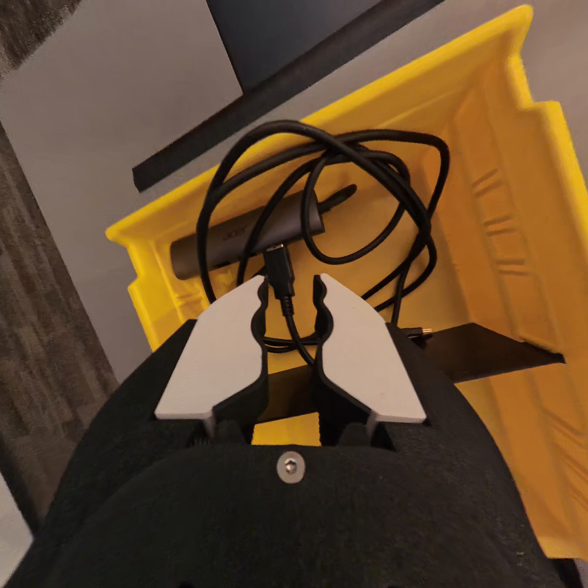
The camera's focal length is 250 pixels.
(1) From this vantage point, how far off is the surface at (428, 243) in millimetres? Reply in plain English.
Solution: Estimated at 170 mm.
(2) How far back from the lens is the grey hub near (235, 242) in millimetres? Reply in plain English.
Solution: The grey hub near (235, 242) sits about 161 mm away.
(3) Where along the depth axis is the yellow bin near (496, 178), counting from the camera in millimetres? Reply in plain English.
Solution: About 122 mm.
(4) Judging from the image, how far is the surface at (178, 402) from the surface at (93, 307) in millimetres? Reply in plain English.
Solution: 304 mm or so.
(5) The surface at (194, 430) — depth in millimetres? Reply in plain English.
Solution: That's 60 mm.
(6) Does the surface at (190, 259) appear closer to the camera than the surface at (93, 307) in this picture? Yes or no?
Solution: Yes.
(7) Camera distance of the surface at (295, 384) in millimetres? Reply in plain English.
Solution: I'd estimate 194 mm.
